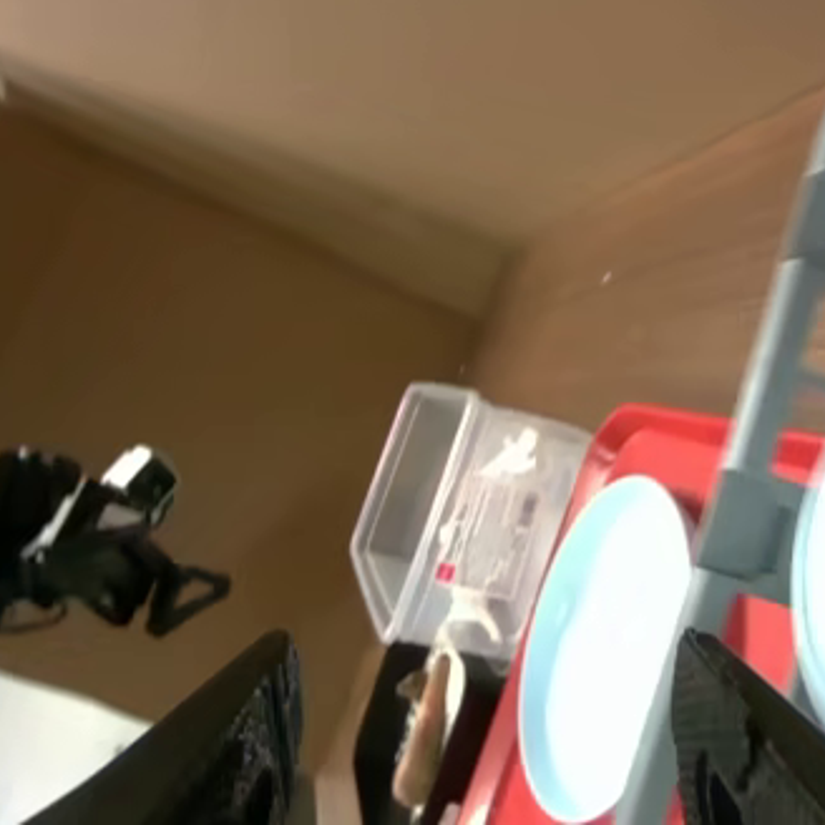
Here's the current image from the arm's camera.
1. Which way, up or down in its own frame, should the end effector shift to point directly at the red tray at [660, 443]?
down
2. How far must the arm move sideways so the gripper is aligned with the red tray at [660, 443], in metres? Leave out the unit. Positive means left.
-0.102
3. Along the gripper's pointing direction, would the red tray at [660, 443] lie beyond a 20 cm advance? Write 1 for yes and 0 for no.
1
